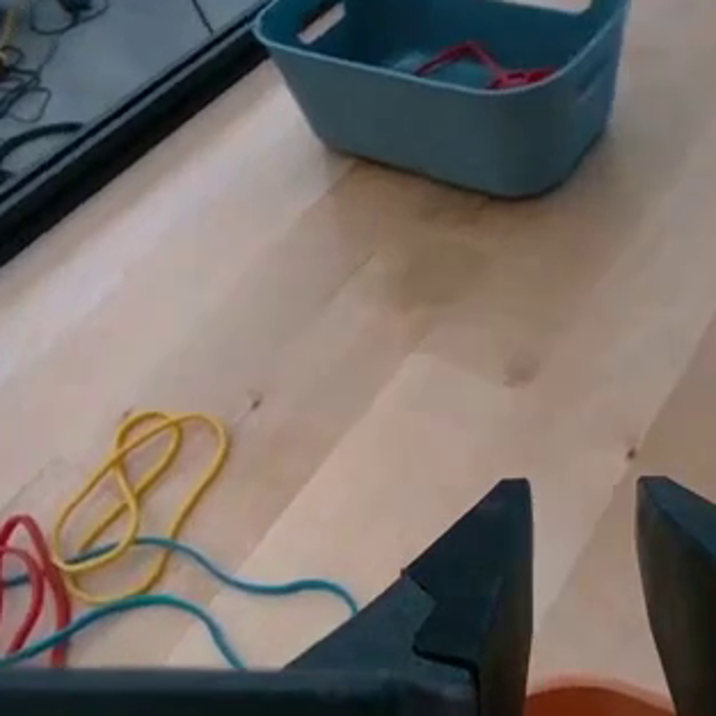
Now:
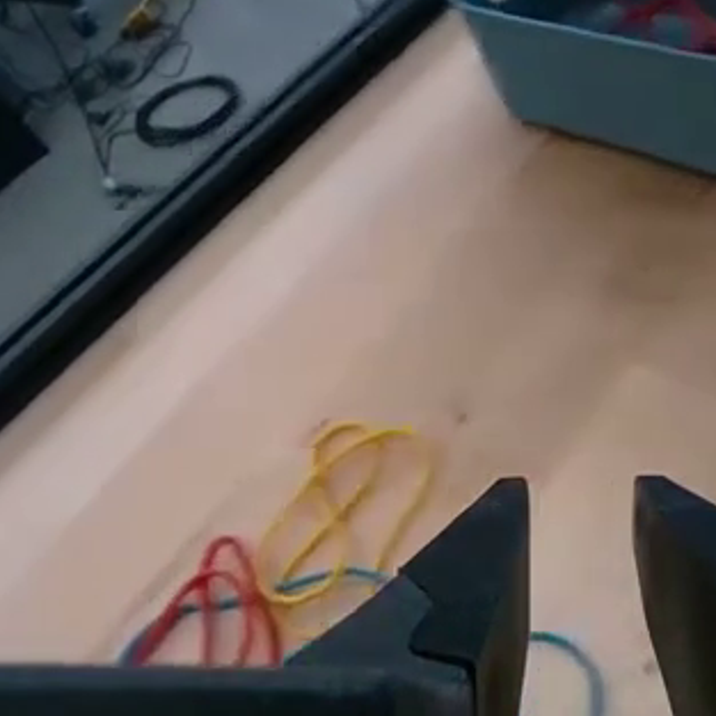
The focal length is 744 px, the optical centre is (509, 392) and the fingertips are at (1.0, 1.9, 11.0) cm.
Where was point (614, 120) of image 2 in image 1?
[405, 146]
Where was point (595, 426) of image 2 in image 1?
[378, 406]
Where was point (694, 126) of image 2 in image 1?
[471, 151]
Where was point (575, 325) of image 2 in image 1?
[366, 323]
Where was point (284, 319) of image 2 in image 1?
[97, 322]
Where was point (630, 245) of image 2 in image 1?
[420, 255]
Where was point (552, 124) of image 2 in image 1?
[357, 152]
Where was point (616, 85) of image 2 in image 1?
[400, 114]
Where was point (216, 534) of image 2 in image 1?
[13, 514]
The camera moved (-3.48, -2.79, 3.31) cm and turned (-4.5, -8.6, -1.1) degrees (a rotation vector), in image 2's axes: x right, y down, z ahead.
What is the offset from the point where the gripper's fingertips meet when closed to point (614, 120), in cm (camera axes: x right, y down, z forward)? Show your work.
Match in image 1: (405, 146)
Lens distortion: small
With the camera's turn undone = (405, 146) rotated by (4.5, 8.6, 1.1) degrees = (521, 81)
Shift in x = 521 − 614 = -93 px
Pixels from centre = 521 − 509 = 12 px
Depth = (focal length × move right − pixels from centre × move ahead) ÷ shift = (744 × (-3.48) − 12 × 3.31) ÷ (-93) = (-2589.12 − 39.72) ÷ (-93) = -2628.84 ÷ (-93) = 28.3 cm
Right of the camera = (x − centre x) × depth ÷ focal length = (614 − 509) × 28.3 ÷ 744 = 4.0 cm
Down from the camera = (y − centre y) × depth ÷ focal length = (120 − 392) × 28.3 ÷ 744 = -10.3 cm
Offset = (right, down, depth) − fingertips = (4.0, -10.3, 28.3) − (1.0, 1.9, 11.0) = (3.0, -12.2, 17.3) cm
Between the fingers? no
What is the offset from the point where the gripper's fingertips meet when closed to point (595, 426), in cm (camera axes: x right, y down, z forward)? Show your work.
Match in image 1: (378, 406)
Lens distortion: small
With the camera's turn undone = (378, 406) rotated by (4.5, 8.6, 1.1) degrees = (491, 346)
Shift in x = 491 − 595 = -104 px
Pixels from centre = 491 − 509 = -18 px
Depth = (focal length × move right − pixels from centre × move ahead) ÷ shift = (744 × (-3.48) − (-18) × 3.31) ÷ (-104) = (-2589.12 − (-59.58)) ÷ (-104) = -2529.54 ÷ (-104) = 24.3 cm
Right of the camera = (x − centre x) × depth ÷ focal length = (595 − 509) × 24.3 ÷ 744 = 2.8 cm
Down from the camera = (y − centre y) × depth ÷ focal length = (426 − 392) × 24.3 ÷ 744 = 1.1 cm
Offset = (right, down, depth) − fingertips = (2.8, 1.1, 24.3) − (1.0, 1.9, 11.0) = (1.8, -0.8, 13.3) cm
Between the fingers? no
